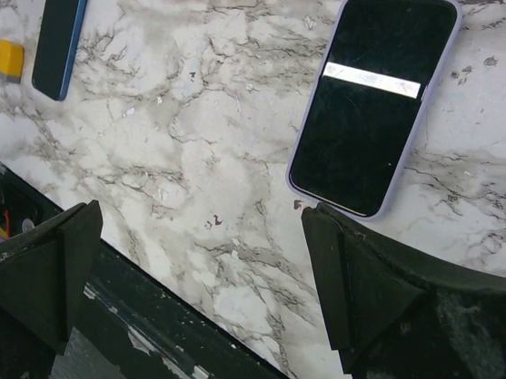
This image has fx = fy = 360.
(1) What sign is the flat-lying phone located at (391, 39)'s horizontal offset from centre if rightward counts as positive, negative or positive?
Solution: positive
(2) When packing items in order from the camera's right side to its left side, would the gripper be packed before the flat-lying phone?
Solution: no
